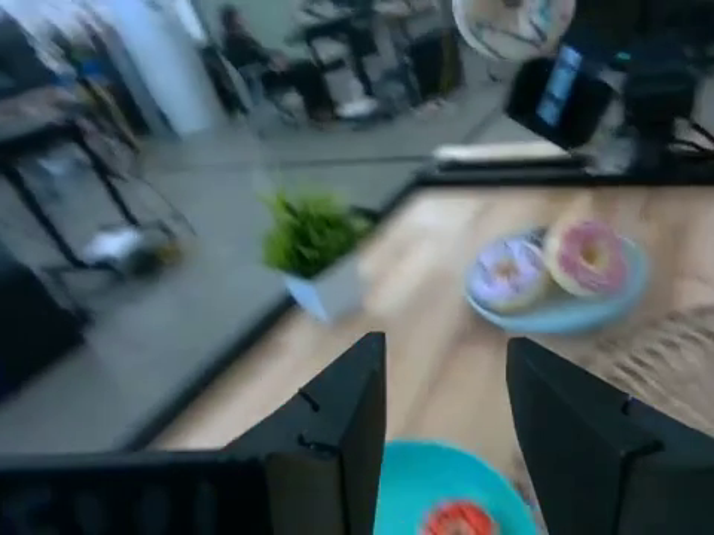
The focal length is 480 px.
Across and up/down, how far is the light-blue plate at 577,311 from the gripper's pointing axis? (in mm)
152 mm to the right; 139 mm down.

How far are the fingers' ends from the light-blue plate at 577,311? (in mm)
387 mm.

